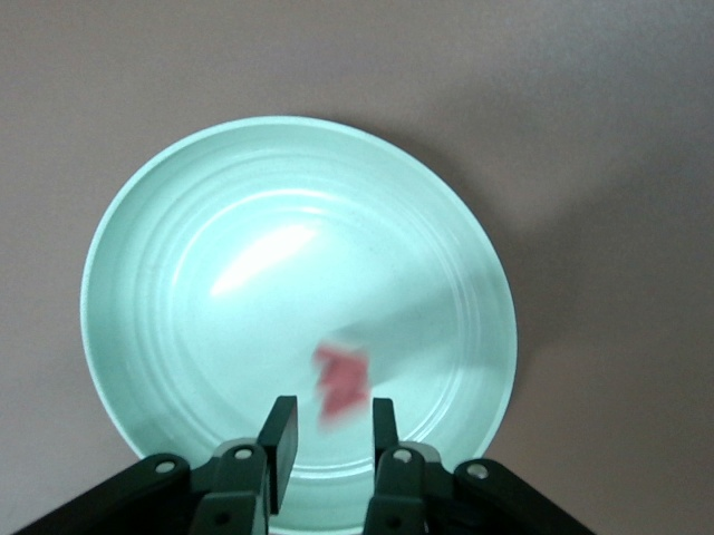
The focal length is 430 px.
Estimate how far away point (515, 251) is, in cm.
19.7
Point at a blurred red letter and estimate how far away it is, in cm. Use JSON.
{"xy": [343, 381], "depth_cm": 21.5}
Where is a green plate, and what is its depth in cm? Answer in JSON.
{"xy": [189, 279], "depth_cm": 21.5}
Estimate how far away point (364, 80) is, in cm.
18.9
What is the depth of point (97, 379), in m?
0.209
